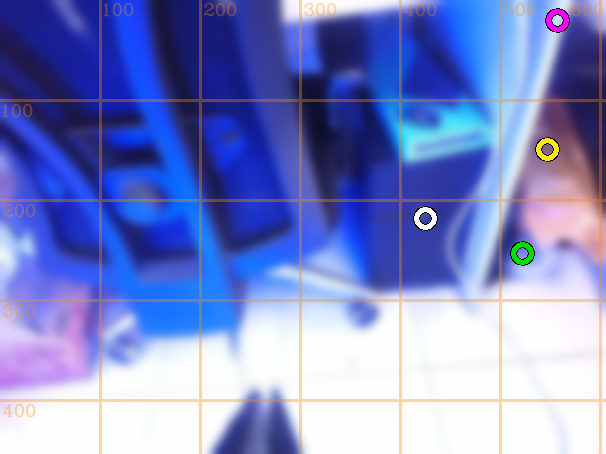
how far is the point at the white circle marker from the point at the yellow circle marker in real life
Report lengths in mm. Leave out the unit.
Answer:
304
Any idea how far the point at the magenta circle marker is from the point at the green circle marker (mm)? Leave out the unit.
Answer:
583
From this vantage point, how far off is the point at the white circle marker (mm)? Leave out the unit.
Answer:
917
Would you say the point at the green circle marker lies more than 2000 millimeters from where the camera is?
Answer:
No
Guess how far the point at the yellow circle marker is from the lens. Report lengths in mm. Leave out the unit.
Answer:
932
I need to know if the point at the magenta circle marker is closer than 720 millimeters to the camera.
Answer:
Yes
